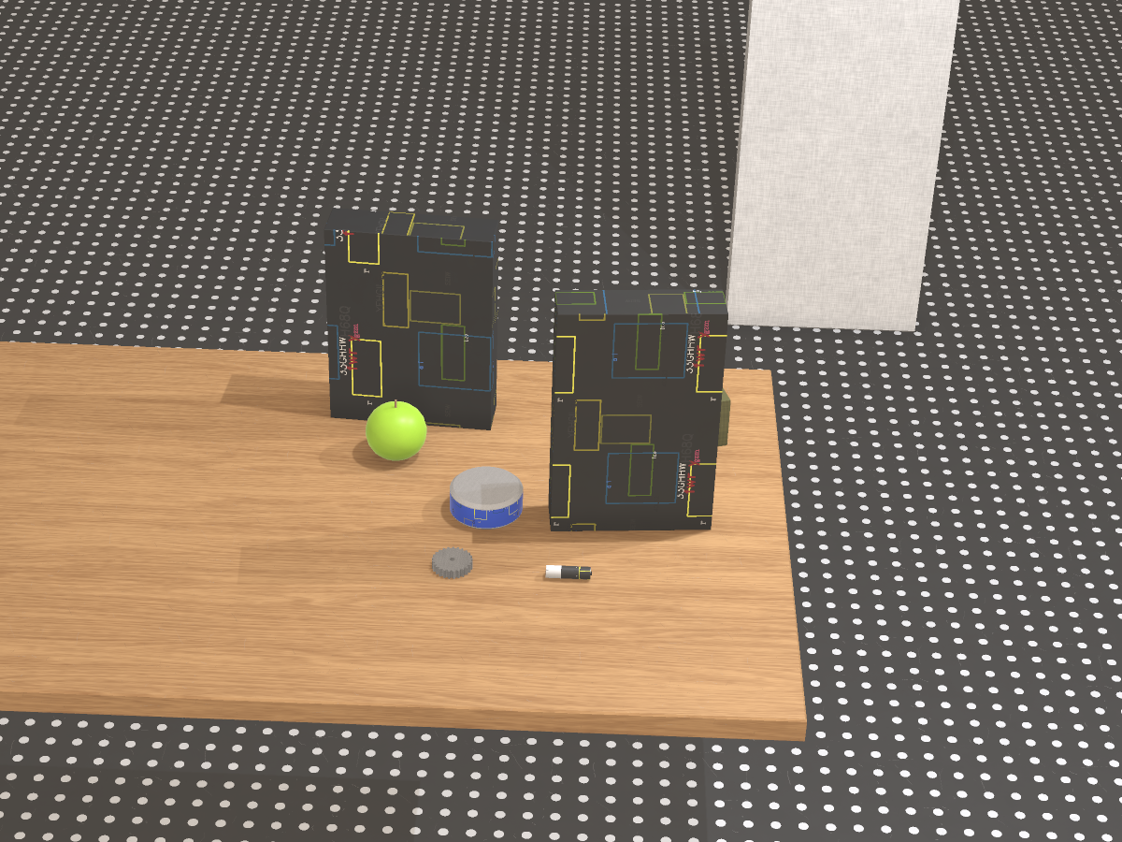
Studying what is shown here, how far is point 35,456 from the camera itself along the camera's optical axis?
2624 mm

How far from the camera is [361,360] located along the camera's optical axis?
104.70 inches

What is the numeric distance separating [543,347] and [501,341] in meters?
0.085

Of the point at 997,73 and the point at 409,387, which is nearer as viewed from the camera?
the point at 409,387

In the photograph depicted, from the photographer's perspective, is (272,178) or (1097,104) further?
(1097,104)

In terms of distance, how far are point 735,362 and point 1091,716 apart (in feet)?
3.686

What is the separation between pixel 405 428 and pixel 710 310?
426mm

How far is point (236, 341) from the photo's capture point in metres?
4.257

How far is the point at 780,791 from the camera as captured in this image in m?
3.247

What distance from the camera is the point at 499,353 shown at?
425.0 cm

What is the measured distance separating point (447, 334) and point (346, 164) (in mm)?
2345

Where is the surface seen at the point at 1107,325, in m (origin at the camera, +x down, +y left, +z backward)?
(-0.192, -1.095, -4.404)

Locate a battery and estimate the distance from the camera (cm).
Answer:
(568, 572), 244.4 cm

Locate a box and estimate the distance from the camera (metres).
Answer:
[636, 409], 2.439 metres

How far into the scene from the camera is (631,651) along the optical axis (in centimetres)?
235.0

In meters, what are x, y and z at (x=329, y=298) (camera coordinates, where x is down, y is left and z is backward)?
(-0.145, 0.275, -2.616)

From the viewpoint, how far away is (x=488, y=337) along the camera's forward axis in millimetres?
2623

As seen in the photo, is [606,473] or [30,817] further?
[30,817]

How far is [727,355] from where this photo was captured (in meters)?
4.265
